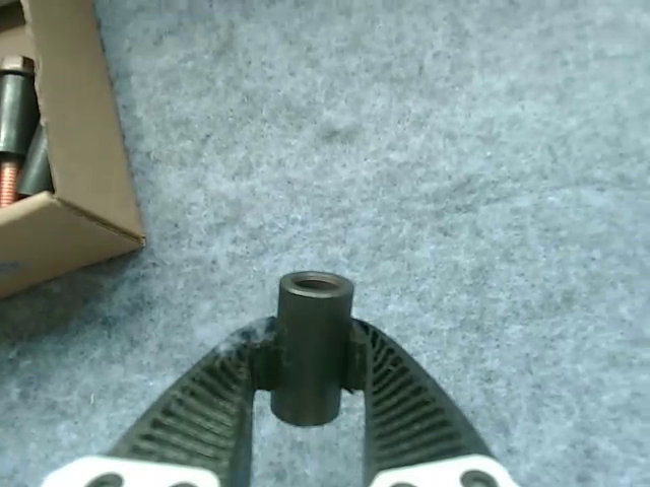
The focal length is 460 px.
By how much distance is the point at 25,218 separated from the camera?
0.133m

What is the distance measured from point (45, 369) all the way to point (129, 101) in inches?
4.44

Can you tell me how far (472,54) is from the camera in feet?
0.602

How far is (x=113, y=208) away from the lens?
0.162 m

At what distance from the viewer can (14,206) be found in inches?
5.16

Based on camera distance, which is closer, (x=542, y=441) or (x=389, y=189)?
(x=542, y=441)

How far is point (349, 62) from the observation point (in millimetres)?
189

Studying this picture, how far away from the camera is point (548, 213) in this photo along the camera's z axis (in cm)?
16.5

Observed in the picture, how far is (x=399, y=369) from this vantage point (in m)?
0.103

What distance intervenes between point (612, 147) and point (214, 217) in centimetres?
15.1

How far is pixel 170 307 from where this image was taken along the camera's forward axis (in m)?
0.172

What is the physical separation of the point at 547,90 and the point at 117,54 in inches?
7.18

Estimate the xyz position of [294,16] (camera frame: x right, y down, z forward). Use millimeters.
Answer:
(-18, -98, 198)

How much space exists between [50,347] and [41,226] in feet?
0.191

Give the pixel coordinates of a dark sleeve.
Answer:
(315, 294)

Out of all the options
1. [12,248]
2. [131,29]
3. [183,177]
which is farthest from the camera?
[131,29]

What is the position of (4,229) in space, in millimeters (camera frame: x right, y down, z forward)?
(-98, -4, 135)

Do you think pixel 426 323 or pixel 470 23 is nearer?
pixel 426 323
